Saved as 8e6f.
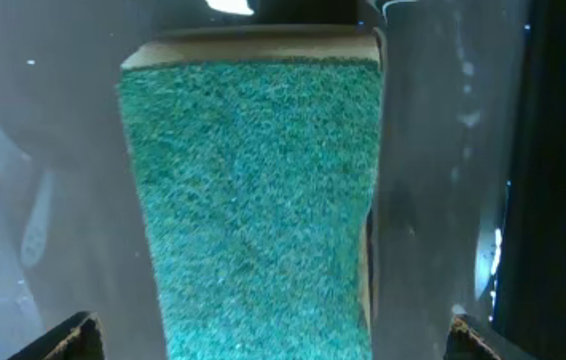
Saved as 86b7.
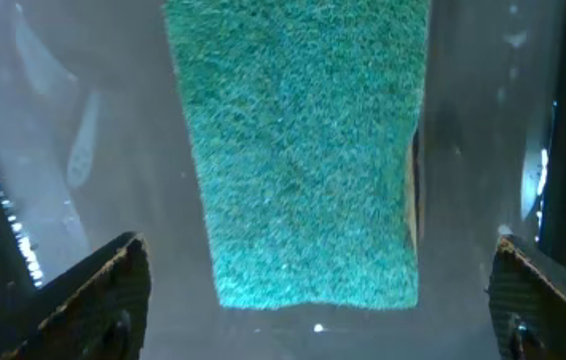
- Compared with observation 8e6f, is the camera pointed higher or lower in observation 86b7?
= lower
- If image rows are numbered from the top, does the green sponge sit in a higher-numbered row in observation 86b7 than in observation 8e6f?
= no
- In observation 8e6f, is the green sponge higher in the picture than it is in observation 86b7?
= no
